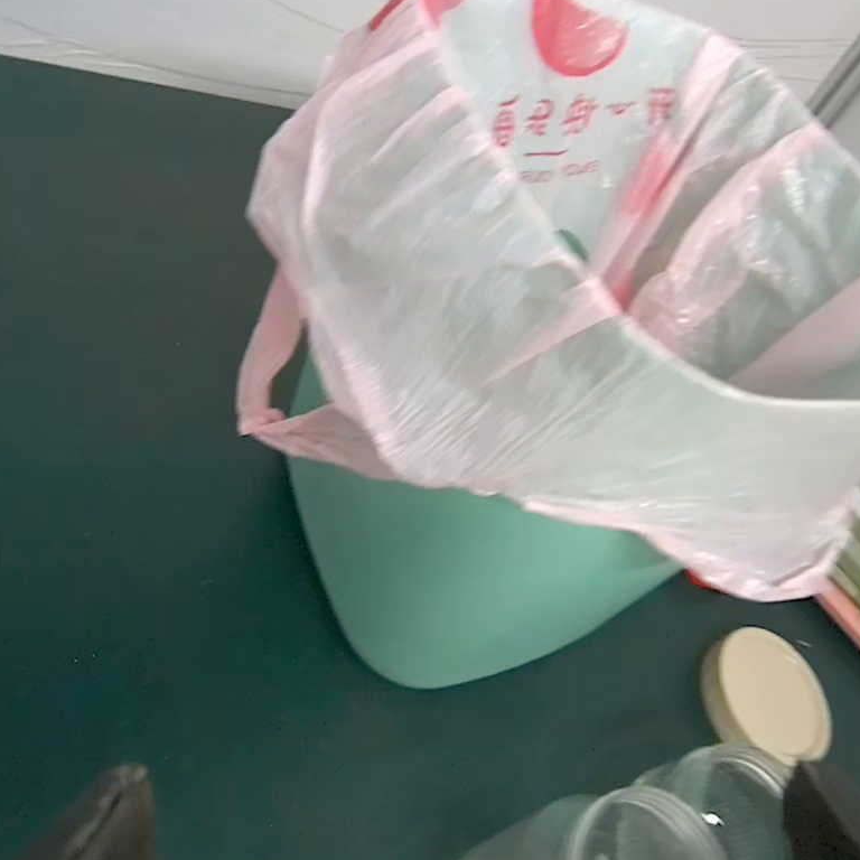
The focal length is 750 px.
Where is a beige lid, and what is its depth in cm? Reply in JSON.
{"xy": [765, 701], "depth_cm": 45.7}
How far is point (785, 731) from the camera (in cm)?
44.9
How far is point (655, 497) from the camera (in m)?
0.23
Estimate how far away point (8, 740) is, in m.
0.31
